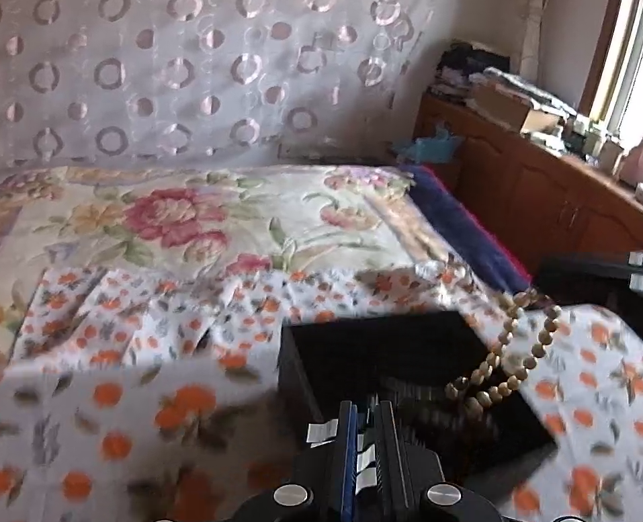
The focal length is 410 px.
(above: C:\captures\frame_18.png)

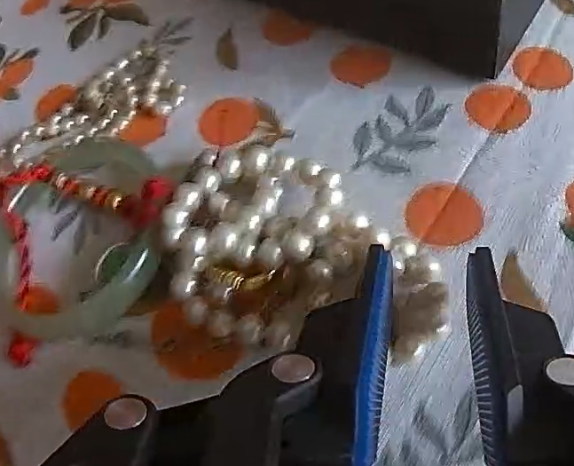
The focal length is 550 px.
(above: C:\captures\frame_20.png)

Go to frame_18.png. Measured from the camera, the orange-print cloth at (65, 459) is 0.2 meters away.
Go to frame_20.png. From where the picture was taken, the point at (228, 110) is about 0.2 meters away.
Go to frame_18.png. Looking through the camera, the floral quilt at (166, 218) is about 1.0 meters away.
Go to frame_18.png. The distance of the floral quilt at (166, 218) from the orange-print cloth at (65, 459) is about 0.9 meters.
